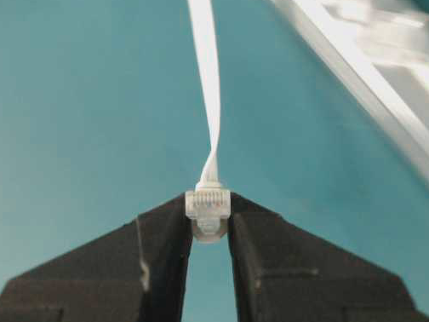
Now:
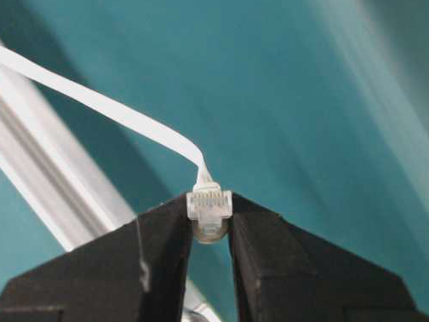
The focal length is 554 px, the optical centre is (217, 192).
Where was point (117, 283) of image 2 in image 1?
on the gripper
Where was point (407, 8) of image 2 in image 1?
out of view
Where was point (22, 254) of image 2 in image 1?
out of view
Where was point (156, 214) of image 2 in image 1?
on the gripper
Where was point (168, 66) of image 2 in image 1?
out of view
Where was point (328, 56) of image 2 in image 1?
out of view
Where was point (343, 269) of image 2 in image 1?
on the gripper
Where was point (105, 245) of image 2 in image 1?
on the gripper
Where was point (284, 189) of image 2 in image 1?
out of view
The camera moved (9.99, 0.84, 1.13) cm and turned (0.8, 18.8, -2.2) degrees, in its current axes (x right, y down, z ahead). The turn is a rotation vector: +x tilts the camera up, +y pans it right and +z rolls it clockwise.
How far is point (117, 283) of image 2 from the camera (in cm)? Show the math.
In image 1: it moves with the camera, so can't triangulate
Estimated depth: about 8.3 cm
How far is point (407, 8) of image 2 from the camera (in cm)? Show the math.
In image 1: out of view, so can't triangulate
Estimated depth: about 30.4 cm
